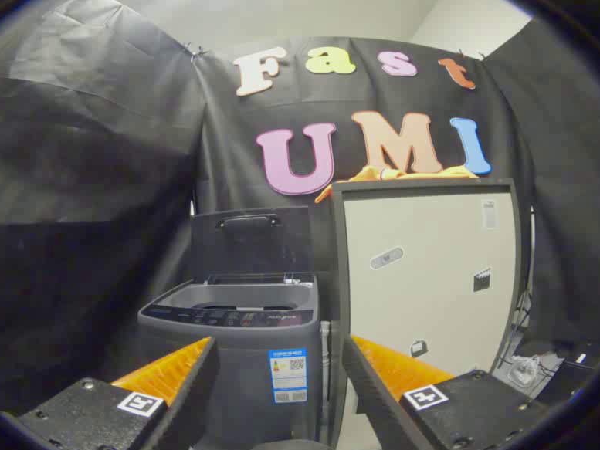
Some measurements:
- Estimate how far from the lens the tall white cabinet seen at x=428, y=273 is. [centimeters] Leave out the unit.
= 37.0
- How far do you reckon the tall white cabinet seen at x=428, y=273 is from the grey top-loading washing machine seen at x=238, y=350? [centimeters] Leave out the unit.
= 33.7
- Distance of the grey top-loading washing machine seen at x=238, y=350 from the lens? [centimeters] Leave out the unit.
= 34.7
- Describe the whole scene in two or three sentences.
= A dark top-loading washing machine stands beside a tall pale cabinet with a dark frame, in front of black sheeting. Colourful letters on the sheeting spell "Fast UMI", and some orange material lies on top of the cabinet. Two gripper fingers with orange parts and square black-and-white markers reach in from the bottom of the view.
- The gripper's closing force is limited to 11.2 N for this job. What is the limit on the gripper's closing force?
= The gripper's closing force is limited to 11.2 N.
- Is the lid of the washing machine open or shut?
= The washing machine's lid is open.
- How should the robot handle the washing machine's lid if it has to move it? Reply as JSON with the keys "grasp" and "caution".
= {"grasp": "hold the lid by its handle or front edge", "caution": "swing it slowly about its hinge and don't let it drop"}
